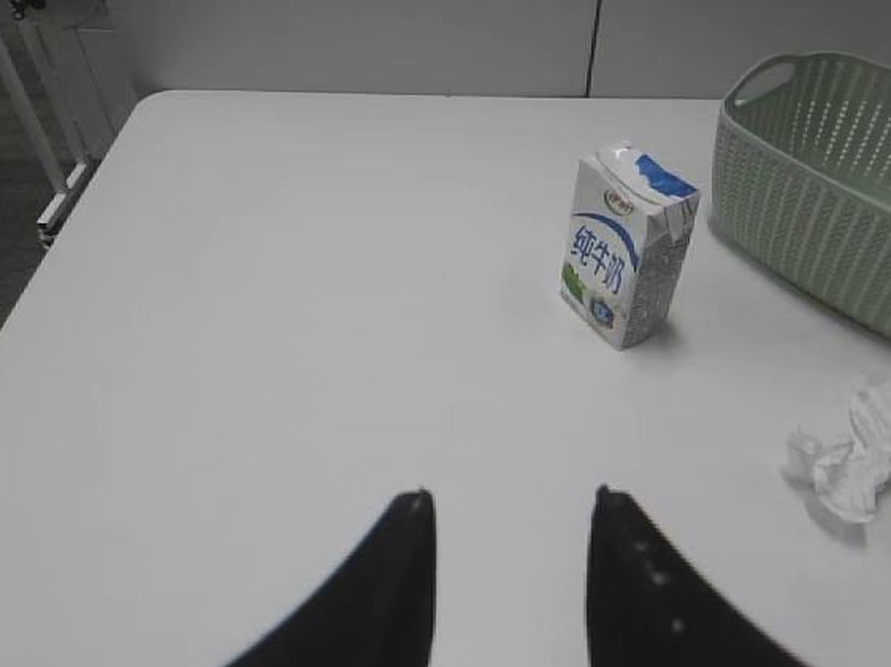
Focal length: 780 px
> If the goal is clearance from the basket at pixel (874,209), is the correct sideways move for the gripper right or left?
A: left
B: right
A
> The basket at pixel (874,209) is the goal: which vertical direction on screen gets the paper at pixel (861,457) there?
A: down
B: up
B
> To line up with the paper at pixel (861,457), should the gripper sidestep left or right?
A: left
B: right
B
